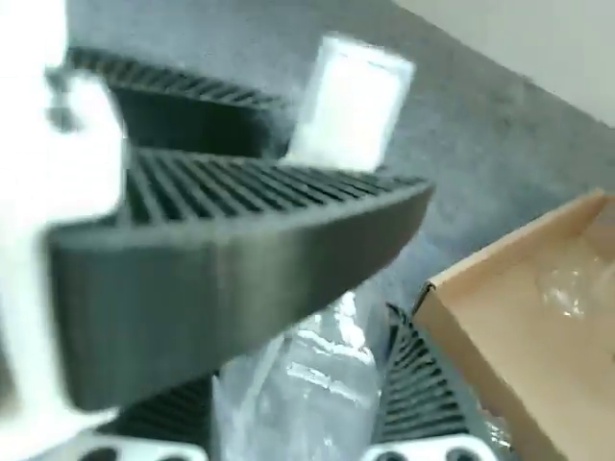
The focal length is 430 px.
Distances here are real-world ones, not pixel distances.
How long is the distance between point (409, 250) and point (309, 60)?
237mm

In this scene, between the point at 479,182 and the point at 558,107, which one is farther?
the point at 558,107

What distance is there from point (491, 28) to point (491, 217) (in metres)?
0.219

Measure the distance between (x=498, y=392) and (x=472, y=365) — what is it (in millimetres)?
16

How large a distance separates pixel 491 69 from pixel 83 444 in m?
0.478

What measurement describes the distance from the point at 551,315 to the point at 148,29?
1.454 ft

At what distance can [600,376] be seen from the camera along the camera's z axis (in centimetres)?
25.2

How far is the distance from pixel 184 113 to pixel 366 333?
0.229ft

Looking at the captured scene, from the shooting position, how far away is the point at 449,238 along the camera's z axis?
0.308m

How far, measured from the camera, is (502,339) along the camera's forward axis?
0.859 ft

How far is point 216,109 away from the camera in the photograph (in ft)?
0.319

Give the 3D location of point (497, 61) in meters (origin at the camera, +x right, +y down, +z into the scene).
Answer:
(0.180, -0.171, 0.439)

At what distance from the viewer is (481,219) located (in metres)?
0.322

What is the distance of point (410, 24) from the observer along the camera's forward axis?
0.490 metres

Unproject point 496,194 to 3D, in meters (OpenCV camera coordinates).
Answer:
(0.139, -0.029, 0.339)

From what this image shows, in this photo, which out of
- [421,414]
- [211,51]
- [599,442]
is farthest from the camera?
[211,51]

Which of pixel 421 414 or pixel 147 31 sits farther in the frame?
pixel 147 31

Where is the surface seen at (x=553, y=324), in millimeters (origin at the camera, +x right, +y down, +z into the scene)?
(146, 58, 271)

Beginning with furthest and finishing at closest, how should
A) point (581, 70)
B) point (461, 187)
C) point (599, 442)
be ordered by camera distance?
point (581, 70) → point (461, 187) → point (599, 442)

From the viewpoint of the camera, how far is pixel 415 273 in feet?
0.944

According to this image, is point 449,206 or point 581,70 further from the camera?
point 581,70

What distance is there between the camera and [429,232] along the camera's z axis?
1.017 ft

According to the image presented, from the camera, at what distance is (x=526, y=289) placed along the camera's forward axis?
11.23 inches
